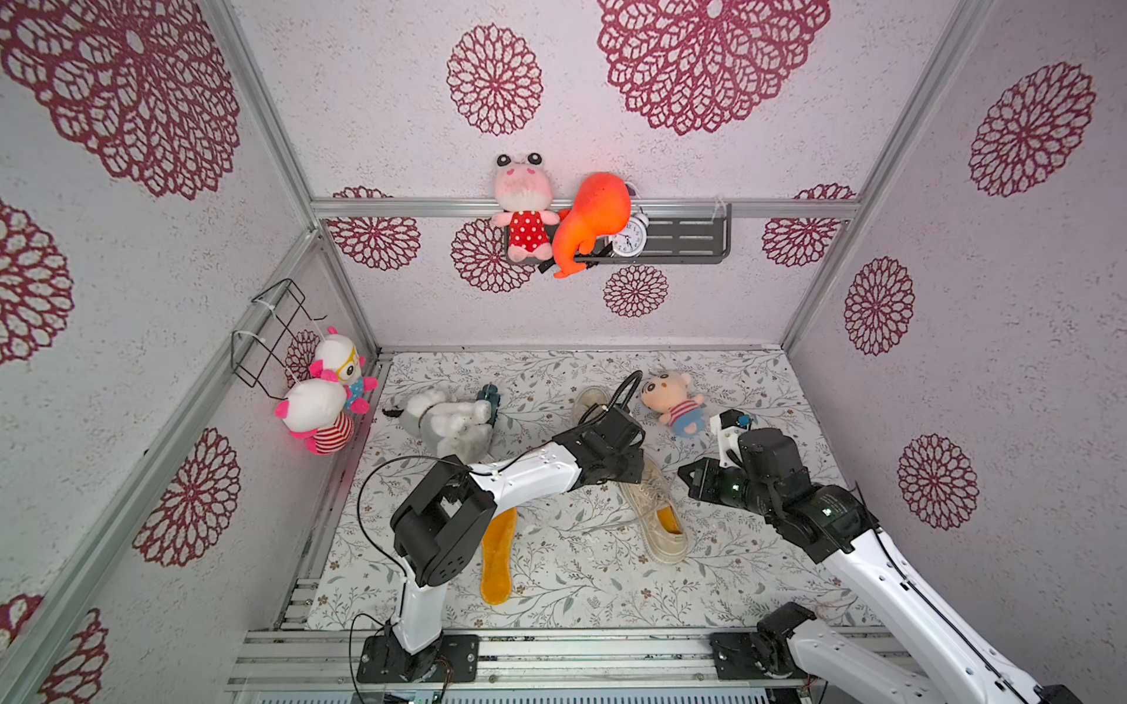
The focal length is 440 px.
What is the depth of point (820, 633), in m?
0.62
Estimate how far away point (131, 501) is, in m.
0.54
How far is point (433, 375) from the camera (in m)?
1.18
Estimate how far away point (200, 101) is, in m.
0.68
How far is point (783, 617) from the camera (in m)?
0.68
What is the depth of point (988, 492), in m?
0.70
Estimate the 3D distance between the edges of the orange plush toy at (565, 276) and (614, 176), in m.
0.21
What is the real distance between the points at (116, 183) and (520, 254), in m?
0.59
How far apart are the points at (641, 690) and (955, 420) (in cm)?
71.5
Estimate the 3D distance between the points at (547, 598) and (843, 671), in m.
0.47
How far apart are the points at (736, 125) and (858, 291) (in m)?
0.47
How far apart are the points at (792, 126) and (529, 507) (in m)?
0.92
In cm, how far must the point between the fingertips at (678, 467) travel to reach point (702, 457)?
10.6
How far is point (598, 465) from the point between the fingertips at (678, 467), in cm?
16.7
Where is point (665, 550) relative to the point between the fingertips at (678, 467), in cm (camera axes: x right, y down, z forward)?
-0.4, 17.2, 7.6
